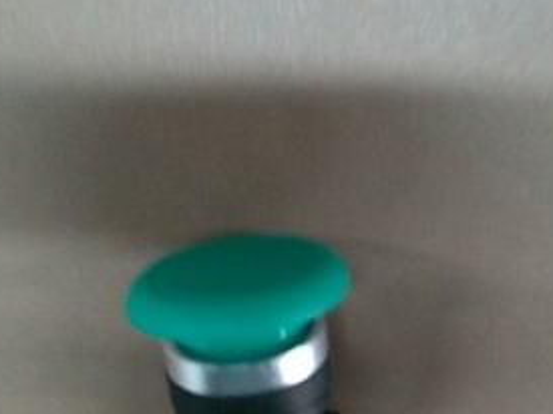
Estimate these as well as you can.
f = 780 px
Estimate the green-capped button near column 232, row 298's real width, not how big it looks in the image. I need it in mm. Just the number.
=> 37
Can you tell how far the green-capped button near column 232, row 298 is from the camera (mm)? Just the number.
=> 130
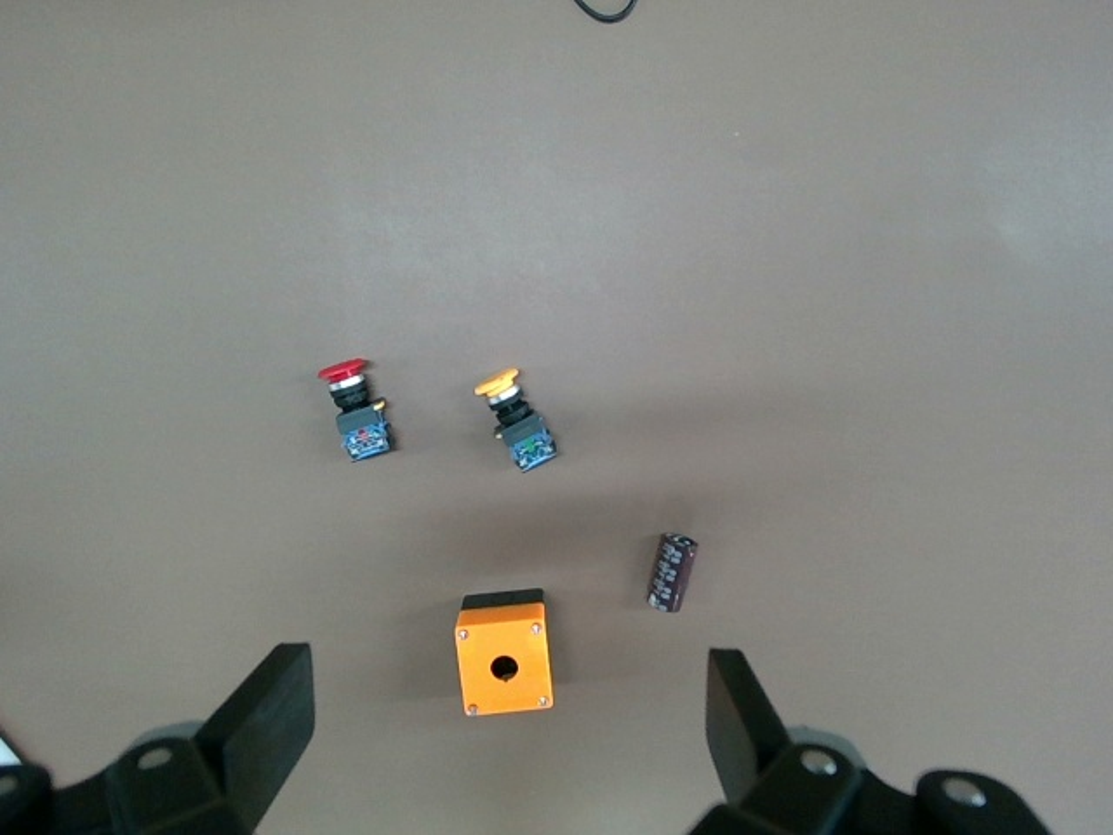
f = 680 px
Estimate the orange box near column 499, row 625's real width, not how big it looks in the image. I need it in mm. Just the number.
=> 72
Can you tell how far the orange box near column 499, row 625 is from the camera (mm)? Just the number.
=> 532
